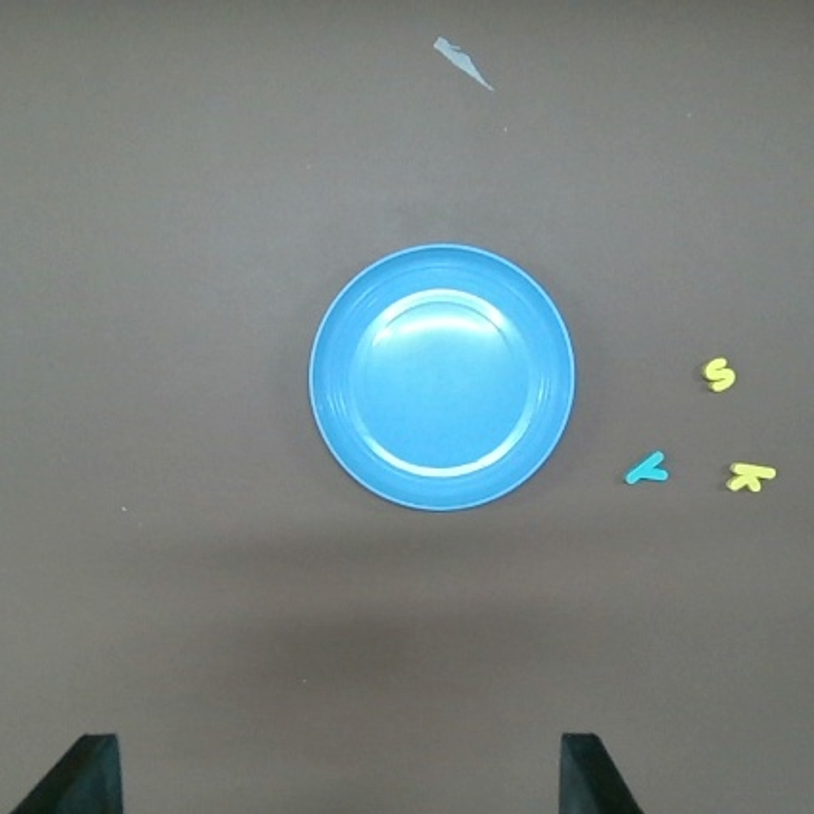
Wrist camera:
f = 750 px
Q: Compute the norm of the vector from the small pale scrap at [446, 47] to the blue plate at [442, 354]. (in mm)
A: 227 mm
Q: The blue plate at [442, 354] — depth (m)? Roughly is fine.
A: 0.57 m
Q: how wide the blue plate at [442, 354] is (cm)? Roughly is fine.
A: 20 cm
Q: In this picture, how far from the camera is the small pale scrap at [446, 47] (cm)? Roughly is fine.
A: 55 cm
